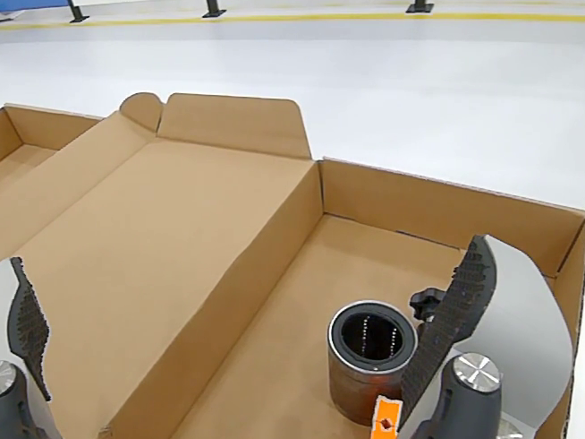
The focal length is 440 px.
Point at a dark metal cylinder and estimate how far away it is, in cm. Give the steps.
Position in the image: (369, 336)
Opposite edges: (347, 417), (383, 303)
Size in the image = √((383 - 347)² + (417 - 303)²) = 120 px
Actual size ≈ 7.9 cm
Distance from the camera = focal length × actual size / size in the image = 440 × 7.9 / 120 = 29.0 cm
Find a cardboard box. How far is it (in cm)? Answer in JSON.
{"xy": [186, 244], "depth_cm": 35.4}
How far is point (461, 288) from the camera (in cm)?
10.1
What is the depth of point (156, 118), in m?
0.501
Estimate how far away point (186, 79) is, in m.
2.329
